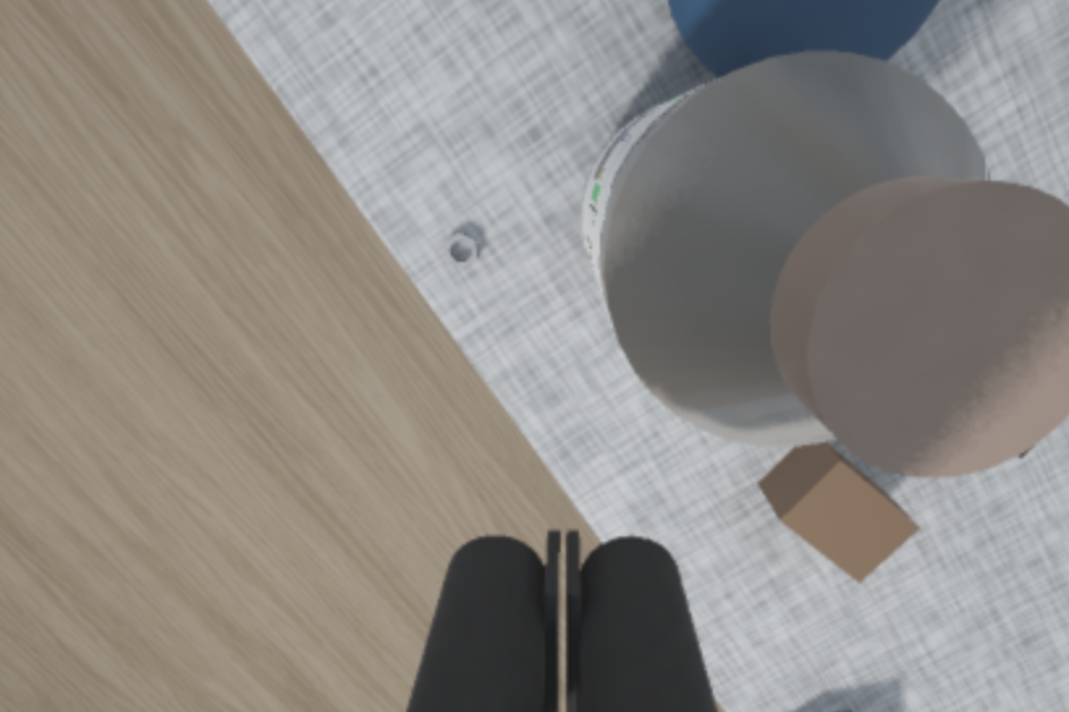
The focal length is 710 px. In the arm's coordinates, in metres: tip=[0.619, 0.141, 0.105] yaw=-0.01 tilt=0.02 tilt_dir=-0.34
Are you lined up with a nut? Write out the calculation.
Nut: pixel (470, 242)
Where the gripper would land: (557, 335)
Error right in the image: about -0.026 m
Error up in the image: about 0.031 m
Image right, in the arm's axes = (cos(yaw), sin(yaw)) = (cos(-0.01), sin(-0.01)) = (1.000, -0.010)
Image up, in the arm's axes = (-sin(yaw), cos(yaw)) = (0.010, 1.000)
Move = error right * image right + error up * image up = -0.026 * (1.000, -0.010) + 0.031 * (0.010, 1.000) = (-0.026, 0.031) m
New position = tip + move = (0.619, 0.141) + (-0.026, 0.031) = (0.593, 0.172) m
Distance to move = sqrt((-0.026)^2 + 0.031^2) = 0.040 m
Lined up (within 0.02 m)? 0.040 >= 0.02, so no
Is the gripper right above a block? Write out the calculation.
Block: pixel (837, 509)
Where the gripper would land: (557, 335)
Error right in the image: about 0.089 m
Error up in the image: about -0.050 m
Image right, in the arm's axes = (cos(yaw), sin(yaw)) = (cos(-0.01), sin(-0.01)) = (1.000, -0.010)
Image up, in the arm's axes = (-sin(yaw), cos(yaw)) = (0.010, 1.000)
Move = error right * image right + error up * image up = 0.089 * (1.000, -0.010) + (-0.050) * (0.010, 1.000) = (0.088, -0.051) m
New position = tip + move = (0.619, 0.141) + (0.088, -0.051) = (0.707, 0.090) m
Distance to move = sqrt(0.088^2 + (-0.051)^2) = 0.102 m
Lined up (within 0.02 m)? 0.102 >= 0.02, so no
